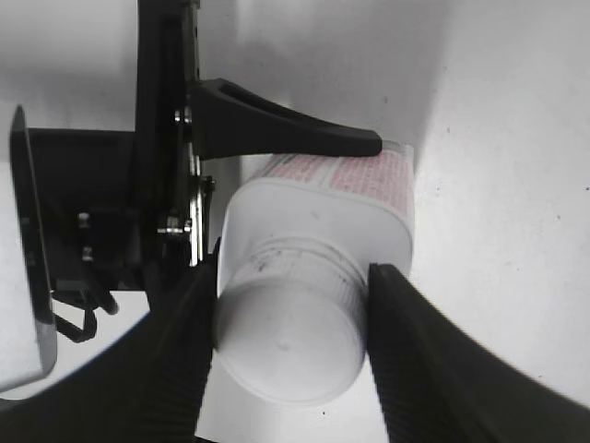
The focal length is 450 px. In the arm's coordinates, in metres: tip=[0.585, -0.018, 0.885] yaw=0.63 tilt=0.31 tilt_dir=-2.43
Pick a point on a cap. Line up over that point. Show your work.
Cap: at (287, 344)
Spot straight below the gripper: (292, 299)
Error right in the picture ~ 0.004 m
Error up in the picture ~ 0.000 m
Picture right, in the arm's axes = (cos(yaw), sin(yaw)) = (cos(0.63), sin(0.63)) = (0.808, 0.589)
Picture up, in the arm's axes = (-sin(yaw), cos(yaw)) = (-0.589, 0.808)
Move = error right * picture right + error up * picture up = 0.004 * (0.808, 0.589) + 0.000 * (-0.589, 0.808) = (0.003, 0.002) m
New position = tip + move = (0.585, -0.018) + (0.003, 0.002) = (0.588, -0.016) m
Length of the move = sqrt(0.003**2 + 0.002**2) = 0.004 m
Lined up to begin with (within 0.02 m)? 0.004 < 0.02, so yes
